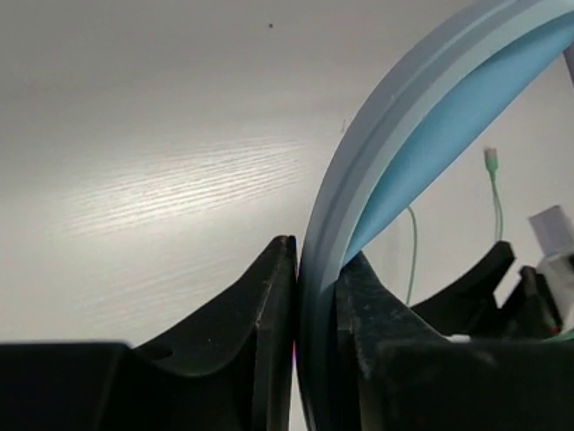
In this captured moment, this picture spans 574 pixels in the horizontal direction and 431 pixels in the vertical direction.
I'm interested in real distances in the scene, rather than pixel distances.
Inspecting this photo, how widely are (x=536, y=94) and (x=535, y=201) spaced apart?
168 millimetres

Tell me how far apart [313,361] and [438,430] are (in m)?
0.091

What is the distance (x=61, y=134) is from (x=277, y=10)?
0.271 metres

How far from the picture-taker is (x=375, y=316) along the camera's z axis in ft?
0.296

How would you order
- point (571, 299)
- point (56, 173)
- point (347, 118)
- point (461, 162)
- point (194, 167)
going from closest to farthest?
point (571, 299), point (56, 173), point (194, 167), point (347, 118), point (461, 162)

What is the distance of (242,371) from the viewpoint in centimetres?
6.9

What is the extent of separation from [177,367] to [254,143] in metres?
0.515

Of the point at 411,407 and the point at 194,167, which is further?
the point at 194,167

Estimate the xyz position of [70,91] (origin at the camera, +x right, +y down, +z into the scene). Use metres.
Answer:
(-0.192, -0.111, 0.504)

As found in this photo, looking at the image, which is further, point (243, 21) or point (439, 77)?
point (243, 21)

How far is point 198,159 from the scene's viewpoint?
1.786ft

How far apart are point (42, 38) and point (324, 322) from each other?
47.9 centimetres

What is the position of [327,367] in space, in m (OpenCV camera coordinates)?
(0.009, 0.033, 0.119)

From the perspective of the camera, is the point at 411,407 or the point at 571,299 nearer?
the point at 411,407

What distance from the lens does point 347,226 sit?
0.116 m

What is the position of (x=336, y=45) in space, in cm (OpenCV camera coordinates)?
(5.8, -20.1, 63.8)

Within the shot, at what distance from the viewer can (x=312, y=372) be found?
12.0cm

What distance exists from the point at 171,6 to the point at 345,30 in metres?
0.208

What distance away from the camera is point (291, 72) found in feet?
1.989

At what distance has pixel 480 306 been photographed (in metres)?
0.434

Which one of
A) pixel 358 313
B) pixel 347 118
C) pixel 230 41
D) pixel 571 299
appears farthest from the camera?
pixel 347 118

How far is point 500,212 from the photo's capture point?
71.0 centimetres

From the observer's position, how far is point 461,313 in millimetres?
439
